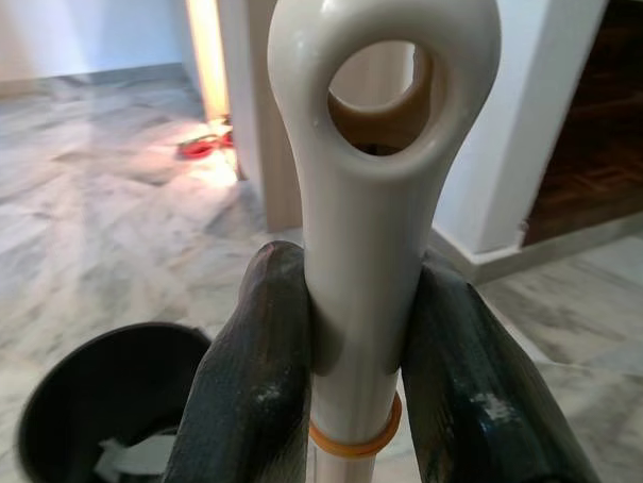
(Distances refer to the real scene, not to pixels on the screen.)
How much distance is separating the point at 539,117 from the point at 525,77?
0.11 meters

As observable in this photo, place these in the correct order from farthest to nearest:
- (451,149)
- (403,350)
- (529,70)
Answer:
(529,70), (403,350), (451,149)

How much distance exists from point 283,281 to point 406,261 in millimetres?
21

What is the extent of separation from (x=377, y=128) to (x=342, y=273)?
24mm

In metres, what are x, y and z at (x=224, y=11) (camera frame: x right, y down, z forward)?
(-0.261, -0.622, 1.165)

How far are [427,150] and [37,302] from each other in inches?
51.08

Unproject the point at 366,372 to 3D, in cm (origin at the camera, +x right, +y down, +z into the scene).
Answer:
(0.9, 2.6, 8.6)

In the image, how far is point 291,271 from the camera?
0.08 m

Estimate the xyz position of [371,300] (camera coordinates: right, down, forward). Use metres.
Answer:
(0.008, 0.010, 0.073)

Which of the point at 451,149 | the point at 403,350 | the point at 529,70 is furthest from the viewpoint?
the point at 529,70

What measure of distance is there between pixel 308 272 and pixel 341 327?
0.038 feet

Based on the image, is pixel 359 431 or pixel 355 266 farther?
pixel 359 431

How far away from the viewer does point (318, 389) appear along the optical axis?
94 mm

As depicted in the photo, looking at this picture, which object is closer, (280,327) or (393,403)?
(280,327)

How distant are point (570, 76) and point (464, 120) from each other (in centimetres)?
100.7

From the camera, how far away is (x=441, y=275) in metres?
0.08

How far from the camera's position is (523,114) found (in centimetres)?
88.7

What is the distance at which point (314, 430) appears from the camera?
10.6cm

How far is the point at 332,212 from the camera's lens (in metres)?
0.07

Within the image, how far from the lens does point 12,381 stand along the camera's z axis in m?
0.93

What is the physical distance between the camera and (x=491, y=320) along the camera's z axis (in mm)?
73

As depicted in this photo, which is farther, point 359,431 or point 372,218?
point 359,431

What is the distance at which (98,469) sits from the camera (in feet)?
2.44
